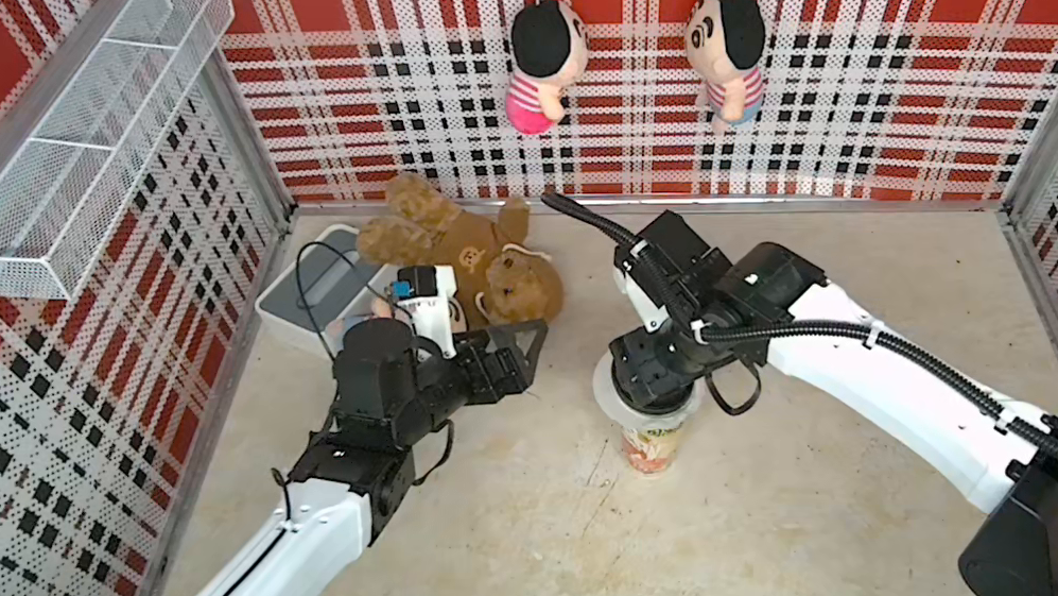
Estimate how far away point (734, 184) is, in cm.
128.9
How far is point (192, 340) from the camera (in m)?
1.04
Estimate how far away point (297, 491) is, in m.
0.58
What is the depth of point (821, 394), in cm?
56.2
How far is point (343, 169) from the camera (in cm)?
123.8
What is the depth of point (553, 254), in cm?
107.7
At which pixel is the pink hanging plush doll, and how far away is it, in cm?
(552, 47), 93.9 cm
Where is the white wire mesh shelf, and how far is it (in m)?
(162, 30), 0.900 m
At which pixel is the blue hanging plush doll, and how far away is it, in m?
(725, 28), 0.933 m
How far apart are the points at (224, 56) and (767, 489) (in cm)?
91.6
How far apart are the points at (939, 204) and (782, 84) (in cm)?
36.1
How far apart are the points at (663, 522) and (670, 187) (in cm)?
57.3
